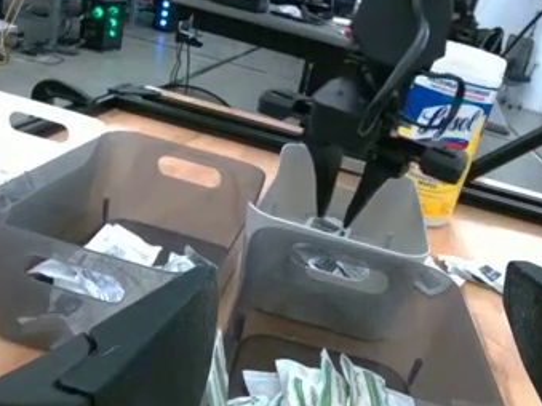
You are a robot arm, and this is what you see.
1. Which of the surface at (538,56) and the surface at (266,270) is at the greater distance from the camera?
the surface at (538,56)
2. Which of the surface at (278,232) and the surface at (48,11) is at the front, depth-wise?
the surface at (278,232)
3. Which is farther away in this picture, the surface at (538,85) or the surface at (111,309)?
the surface at (538,85)
